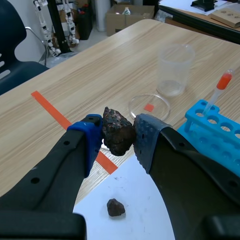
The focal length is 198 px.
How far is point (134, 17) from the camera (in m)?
2.035
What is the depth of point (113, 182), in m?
0.341
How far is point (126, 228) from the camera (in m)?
0.292
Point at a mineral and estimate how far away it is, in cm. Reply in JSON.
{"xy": [117, 132], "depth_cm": 13.7}
